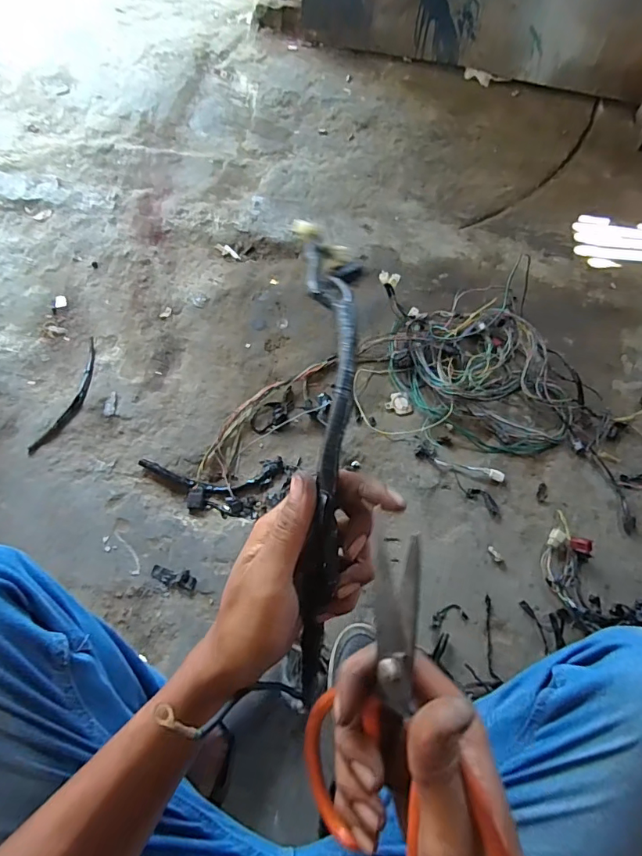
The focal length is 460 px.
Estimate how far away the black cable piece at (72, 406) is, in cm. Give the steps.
Opposite edges: (95, 341), (29, 456)
Physical span ≈ 27.2 cm
Span in pixels = √((95 - 29)² + (456 - 341)²) = 133 px
Depth = focal length · physical span / span in pixels = 460 · 27.2 / 133 = 94.1 cm
